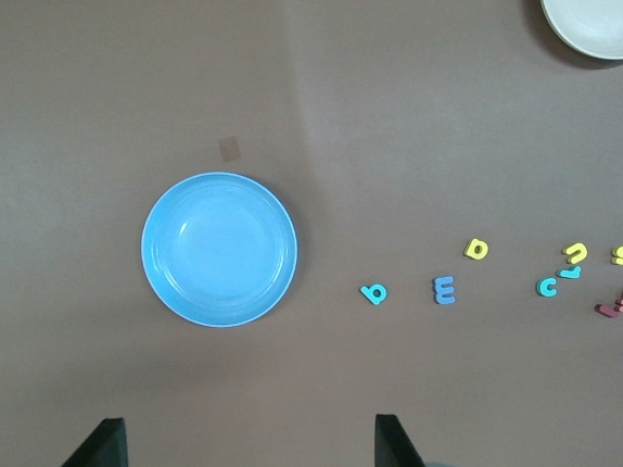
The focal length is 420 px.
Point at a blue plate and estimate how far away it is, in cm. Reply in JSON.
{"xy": [218, 243], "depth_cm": 55.3}
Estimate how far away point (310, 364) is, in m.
0.58
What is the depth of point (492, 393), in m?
0.58
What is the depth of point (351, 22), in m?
0.52
